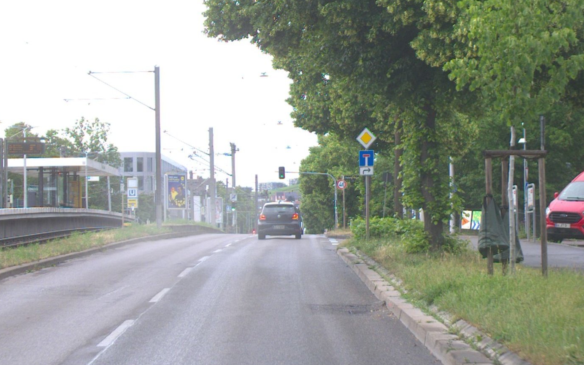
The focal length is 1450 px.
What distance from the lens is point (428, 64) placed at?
95.0 feet

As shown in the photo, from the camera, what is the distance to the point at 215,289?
891 inches

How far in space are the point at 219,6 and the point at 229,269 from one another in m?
7.53

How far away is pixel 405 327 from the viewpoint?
1694cm

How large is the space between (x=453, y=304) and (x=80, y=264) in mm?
15006

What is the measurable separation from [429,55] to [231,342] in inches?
582

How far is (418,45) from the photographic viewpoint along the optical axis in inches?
1140

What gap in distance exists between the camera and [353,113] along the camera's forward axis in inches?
2351

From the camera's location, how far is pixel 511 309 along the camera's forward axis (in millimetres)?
14768

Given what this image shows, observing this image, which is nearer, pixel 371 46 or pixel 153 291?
pixel 153 291

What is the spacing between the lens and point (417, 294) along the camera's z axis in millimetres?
19995

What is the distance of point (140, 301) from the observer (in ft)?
66.7

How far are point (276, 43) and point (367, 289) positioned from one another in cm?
1129

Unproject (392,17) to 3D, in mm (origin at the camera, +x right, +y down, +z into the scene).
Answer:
(1898, -3097, 27357)

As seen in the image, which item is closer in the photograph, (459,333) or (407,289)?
(459,333)

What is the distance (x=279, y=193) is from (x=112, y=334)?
130 ft

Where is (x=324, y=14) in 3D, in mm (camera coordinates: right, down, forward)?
(666, -3416, 29571)

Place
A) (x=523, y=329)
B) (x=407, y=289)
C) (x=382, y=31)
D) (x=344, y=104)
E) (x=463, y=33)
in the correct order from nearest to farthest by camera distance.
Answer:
(x=523, y=329), (x=407, y=289), (x=463, y=33), (x=382, y=31), (x=344, y=104)

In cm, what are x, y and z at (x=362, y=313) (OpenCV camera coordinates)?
(92, 169, 1877)

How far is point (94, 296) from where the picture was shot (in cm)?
2140

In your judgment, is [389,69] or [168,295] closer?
[168,295]

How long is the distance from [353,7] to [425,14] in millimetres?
1844

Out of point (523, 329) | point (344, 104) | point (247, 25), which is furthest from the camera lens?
point (344, 104)
